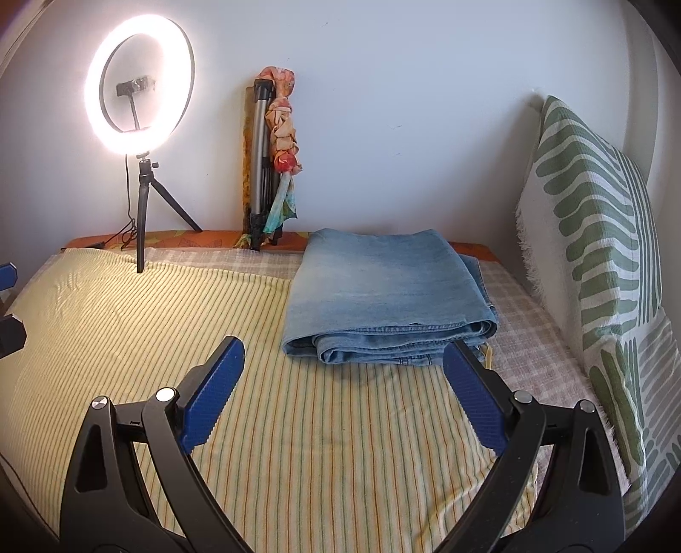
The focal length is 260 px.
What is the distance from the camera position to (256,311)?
1.104ft

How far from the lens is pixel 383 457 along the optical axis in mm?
190

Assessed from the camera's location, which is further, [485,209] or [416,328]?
[485,209]

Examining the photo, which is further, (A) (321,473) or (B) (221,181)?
(B) (221,181)

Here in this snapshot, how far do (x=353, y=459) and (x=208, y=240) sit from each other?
47.0 centimetres

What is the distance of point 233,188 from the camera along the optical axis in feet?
1.545

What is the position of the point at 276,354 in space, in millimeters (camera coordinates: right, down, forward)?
(-74, 98, 282)

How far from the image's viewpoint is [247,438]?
195mm

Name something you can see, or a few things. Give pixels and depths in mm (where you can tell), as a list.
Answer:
- leaf-print pillow (596, 255)
- striped yellow cover (128, 323): 273 mm
- ring light (138, 85)
- pants (383, 289): 338 mm

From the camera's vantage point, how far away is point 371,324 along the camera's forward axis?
10.96 inches

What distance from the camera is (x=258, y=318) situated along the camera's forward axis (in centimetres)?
32.6

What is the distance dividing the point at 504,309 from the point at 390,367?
0.843ft

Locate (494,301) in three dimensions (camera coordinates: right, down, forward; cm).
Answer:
(27.0, 5.8, 40.3)

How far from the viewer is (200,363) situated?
254 mm

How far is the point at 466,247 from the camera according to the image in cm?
57.4

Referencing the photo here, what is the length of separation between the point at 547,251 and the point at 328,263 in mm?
432

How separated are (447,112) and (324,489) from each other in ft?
1.951

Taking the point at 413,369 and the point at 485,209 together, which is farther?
the point at 485,209
